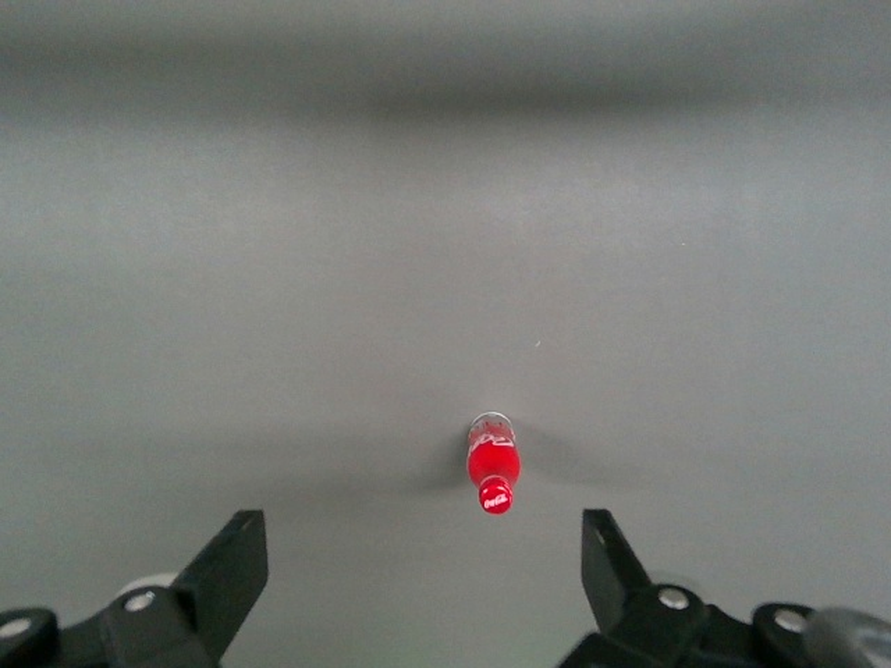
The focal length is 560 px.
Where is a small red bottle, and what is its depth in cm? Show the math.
Pixel: (493, 458)
Endpoints: (468, 463), (519, 463)
Apparent size = 519 - 468 = 51 px
Actual size ~ 5.1 cm
Distance from the camera = focal length * actual size / apparent size = 560 * 5.1 / 51 = 56.0 cm
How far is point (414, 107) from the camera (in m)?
0.593
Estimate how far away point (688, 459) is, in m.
0.638
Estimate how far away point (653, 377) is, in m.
0.626
